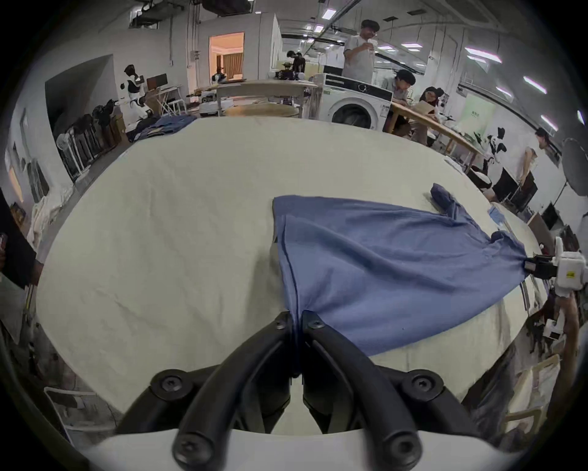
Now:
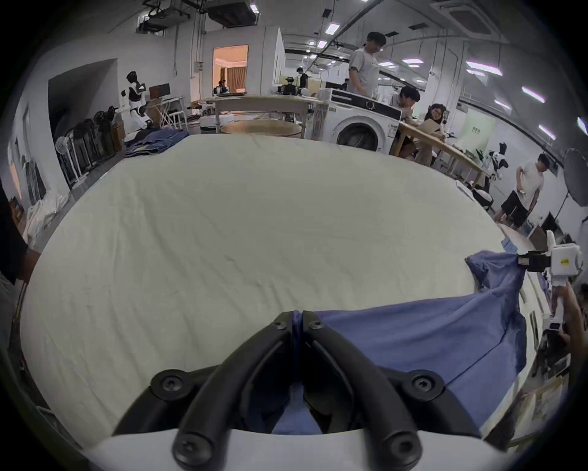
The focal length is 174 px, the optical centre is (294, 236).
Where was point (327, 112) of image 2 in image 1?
[321, 94]
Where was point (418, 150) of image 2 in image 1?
[414, 130]
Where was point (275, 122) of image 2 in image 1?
[274, 105]
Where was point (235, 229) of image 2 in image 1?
[247, 176]
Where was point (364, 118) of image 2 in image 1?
[357, 99]
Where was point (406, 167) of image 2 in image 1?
[393, 141]
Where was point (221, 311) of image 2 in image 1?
[239, 220]
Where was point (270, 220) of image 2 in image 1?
[272, 170]
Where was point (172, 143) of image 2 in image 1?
[184, 124]
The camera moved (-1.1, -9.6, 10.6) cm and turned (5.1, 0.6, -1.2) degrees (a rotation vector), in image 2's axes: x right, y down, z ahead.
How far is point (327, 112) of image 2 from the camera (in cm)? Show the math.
In image 1: (321, 94)
Lens distortion: too large to triangulate
Depth: about 99.3 cm
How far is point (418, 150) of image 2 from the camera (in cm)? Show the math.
In image 1: (414, 130)
Lens distortion: too large to triangulate
Depth: about 175.5 cm
